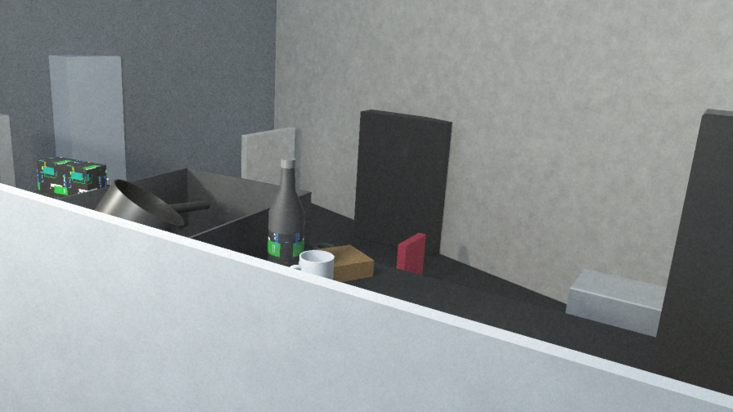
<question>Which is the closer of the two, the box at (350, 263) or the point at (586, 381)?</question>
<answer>The point at (586, 381).</answer>
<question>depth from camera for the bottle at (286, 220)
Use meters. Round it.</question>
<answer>1.3 meters.</answer>
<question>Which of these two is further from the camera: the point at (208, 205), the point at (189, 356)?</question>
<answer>The point at (208, 205).</answer>
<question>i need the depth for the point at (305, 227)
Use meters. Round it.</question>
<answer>1.6 meters.</answer>
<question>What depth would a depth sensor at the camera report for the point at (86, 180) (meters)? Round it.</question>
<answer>1.5 meters.</answer>
